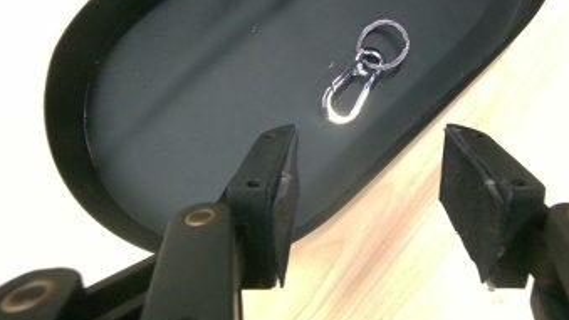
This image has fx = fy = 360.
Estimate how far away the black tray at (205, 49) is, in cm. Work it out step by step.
True span ≈ 21.2 cm
Edges: (47, 89), (460, 89)
Apparent span = 460 − 47 = 413 px
Depth = focal length × true span / apparent span = 360 × 21.2 / 413 = 18.5 cm
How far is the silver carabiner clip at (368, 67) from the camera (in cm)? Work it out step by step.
True span ≈ 7.1 cm
Edges: (334, 123), (397, 22)
Apparent span = √((397 − 334)² + (123 − 22)²) = 119 px
Depth = focal length × true span / apparent span = 360 × 7.1 / 119 = 21.5 cm
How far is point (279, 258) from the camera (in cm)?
7.7
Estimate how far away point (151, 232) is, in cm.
18.3
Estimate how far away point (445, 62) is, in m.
0.22
